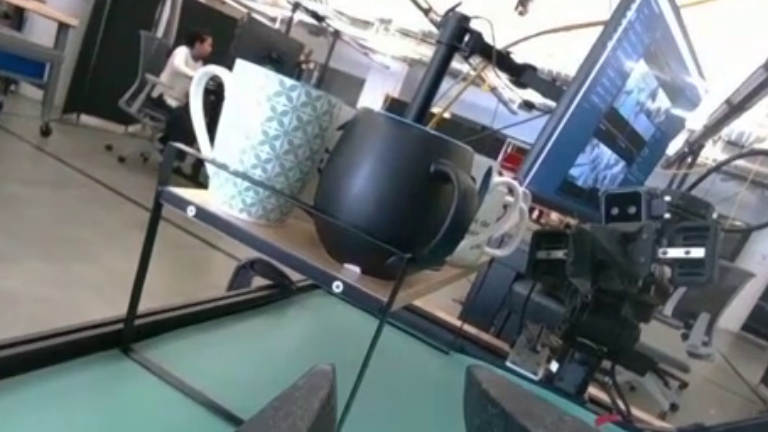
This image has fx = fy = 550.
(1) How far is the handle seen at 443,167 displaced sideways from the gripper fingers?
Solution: 4.6 cm right.
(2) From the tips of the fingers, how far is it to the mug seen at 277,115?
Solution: approx 30.6 cm
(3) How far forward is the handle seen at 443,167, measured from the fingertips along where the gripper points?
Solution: Around 25.8 cm forward.
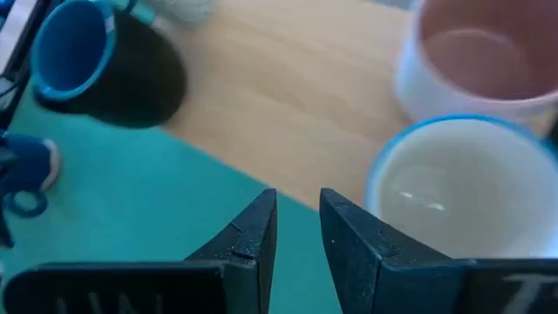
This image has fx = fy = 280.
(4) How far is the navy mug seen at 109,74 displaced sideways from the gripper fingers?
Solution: 13.8 cm left.
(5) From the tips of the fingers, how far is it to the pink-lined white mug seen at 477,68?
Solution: approx 21.0 cm
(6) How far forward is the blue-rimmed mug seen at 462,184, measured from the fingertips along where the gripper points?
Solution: Around 4.1 cm forward.
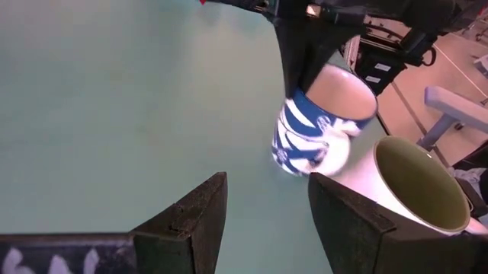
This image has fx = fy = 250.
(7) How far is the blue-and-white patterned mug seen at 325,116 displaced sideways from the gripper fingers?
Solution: 5.4 cm right.
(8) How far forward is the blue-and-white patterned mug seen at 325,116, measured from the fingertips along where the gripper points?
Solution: Around 9.9 cm forward.
